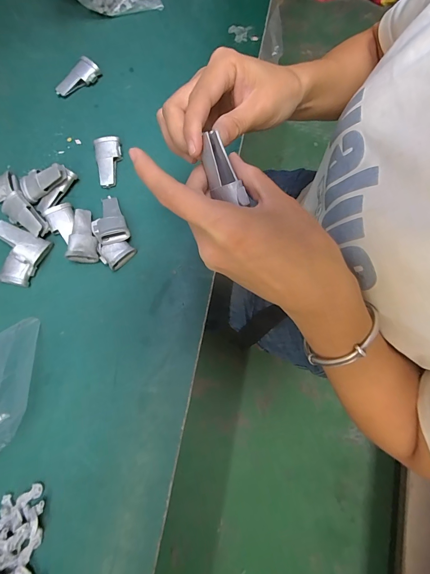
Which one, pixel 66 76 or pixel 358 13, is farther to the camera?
pixel 358 13

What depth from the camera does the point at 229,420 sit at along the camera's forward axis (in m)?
1.041

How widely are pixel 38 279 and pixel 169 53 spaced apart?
1.204 feet

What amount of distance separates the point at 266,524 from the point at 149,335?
0.912m

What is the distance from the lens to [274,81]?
0.674 feet

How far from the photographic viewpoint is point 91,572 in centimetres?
34.1

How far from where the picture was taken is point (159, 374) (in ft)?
1.186

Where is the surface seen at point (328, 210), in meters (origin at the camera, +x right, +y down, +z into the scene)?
(0.093, -0.066, 0.248)

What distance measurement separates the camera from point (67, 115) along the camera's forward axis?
1.308ft

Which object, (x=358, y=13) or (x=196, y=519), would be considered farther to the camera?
(x=358, y=13)

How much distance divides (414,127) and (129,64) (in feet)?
1.322

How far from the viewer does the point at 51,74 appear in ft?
1.332

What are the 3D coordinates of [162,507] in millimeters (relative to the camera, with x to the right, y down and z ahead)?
(-52, 211, 347)

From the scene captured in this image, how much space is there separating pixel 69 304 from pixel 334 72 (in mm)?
377

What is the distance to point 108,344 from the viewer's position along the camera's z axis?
364mm

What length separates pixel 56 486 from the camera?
0.348 m

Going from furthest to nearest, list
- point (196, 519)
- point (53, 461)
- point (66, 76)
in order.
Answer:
point (196, 519)
point (66, 76)
point (53, 461)

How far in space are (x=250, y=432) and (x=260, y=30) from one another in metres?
1.037

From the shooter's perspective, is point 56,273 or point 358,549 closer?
point 56,273

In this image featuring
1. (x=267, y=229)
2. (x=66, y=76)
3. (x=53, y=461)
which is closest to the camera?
(x=267, y=229)

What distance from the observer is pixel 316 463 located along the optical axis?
3.452 feet

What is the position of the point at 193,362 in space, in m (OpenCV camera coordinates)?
(-0.024, 0.077, 0.363)

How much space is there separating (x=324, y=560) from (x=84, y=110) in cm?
124.4
